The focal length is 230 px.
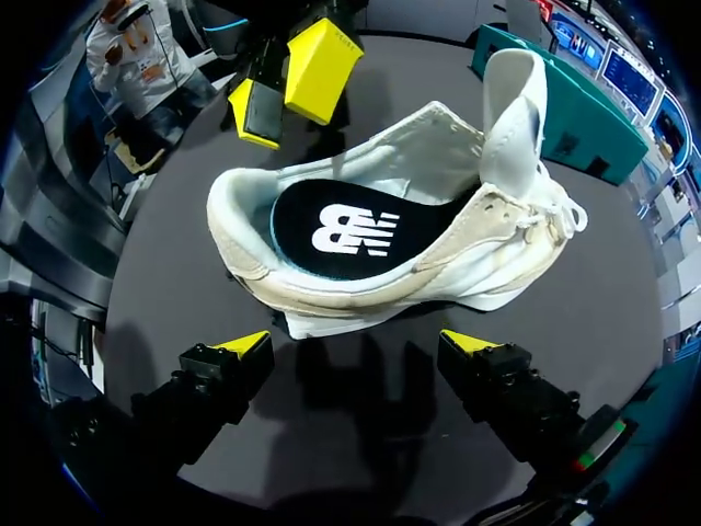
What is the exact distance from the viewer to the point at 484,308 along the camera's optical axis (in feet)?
0.519

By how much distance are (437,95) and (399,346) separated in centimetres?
37.8

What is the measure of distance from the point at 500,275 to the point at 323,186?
0.384ft

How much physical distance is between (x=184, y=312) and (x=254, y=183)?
0.563ft

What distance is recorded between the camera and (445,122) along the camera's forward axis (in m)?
0.105

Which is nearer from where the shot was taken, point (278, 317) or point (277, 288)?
point (277, 288)

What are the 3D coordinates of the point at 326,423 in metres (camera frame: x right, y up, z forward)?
(-0.021, -0.127, 0.137)

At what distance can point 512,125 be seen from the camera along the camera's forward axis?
5.6 cm

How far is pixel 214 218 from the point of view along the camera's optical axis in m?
0.076

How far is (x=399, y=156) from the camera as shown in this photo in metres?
0.127

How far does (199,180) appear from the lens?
24.7 cm

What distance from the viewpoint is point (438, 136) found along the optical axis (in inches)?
4.46

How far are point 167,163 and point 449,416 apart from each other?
0.502 m

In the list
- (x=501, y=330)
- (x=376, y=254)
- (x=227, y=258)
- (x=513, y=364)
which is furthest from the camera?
(x=501, y=330)

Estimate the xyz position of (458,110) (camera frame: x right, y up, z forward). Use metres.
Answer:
(0.161, 0.222, 0.287)

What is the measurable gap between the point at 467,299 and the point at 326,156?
0.672 ft

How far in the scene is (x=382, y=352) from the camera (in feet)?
0.524

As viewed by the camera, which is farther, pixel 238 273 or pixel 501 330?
pixel 501 330

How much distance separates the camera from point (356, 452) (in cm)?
12.6

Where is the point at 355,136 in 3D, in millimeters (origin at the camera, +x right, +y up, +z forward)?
(0, 142, 259)

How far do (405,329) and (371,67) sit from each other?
482 millimetres

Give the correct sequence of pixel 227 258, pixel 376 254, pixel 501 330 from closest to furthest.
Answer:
pixel 227 258, pixel 376 254, pixel 501 330
